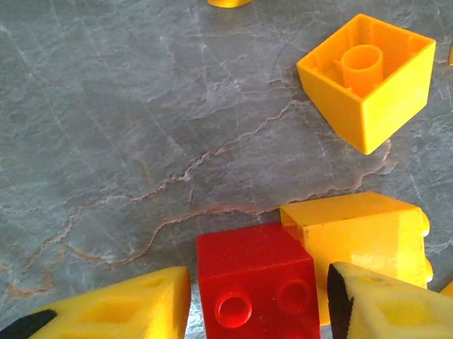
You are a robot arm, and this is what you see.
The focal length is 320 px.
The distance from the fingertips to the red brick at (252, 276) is 0.013 metres.
